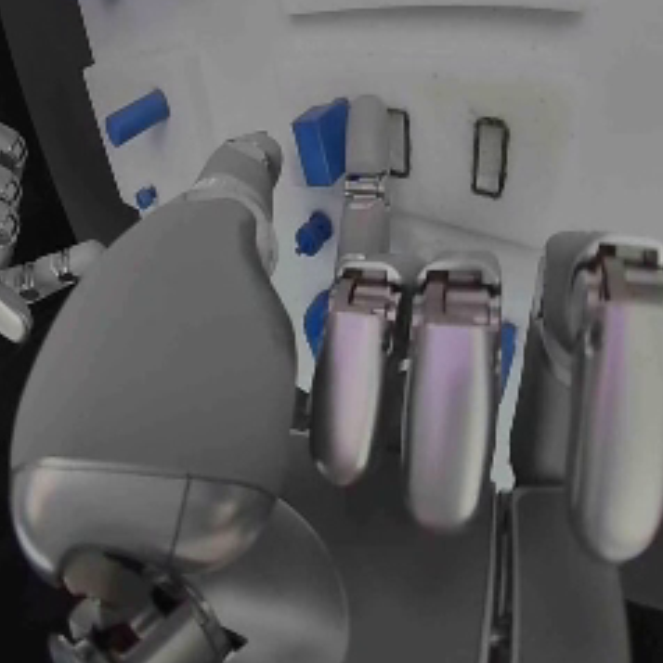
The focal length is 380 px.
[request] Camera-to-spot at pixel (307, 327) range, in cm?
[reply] 22.4 cm
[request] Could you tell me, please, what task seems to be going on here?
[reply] Probably picking up or sorting small parts.
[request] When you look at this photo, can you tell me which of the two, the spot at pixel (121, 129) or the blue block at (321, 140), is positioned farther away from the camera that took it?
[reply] the spot at pixel (121, 129)
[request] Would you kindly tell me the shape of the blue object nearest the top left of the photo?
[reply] Roughly cylindrical, like a short rod.
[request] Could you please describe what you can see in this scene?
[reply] A grey and silver robotic hand reaches over a pale surface that holds several blue objects. Part of another robotic hand is visible at the left edge. The surface also has dark-outlined, slot-like rectangles on it.
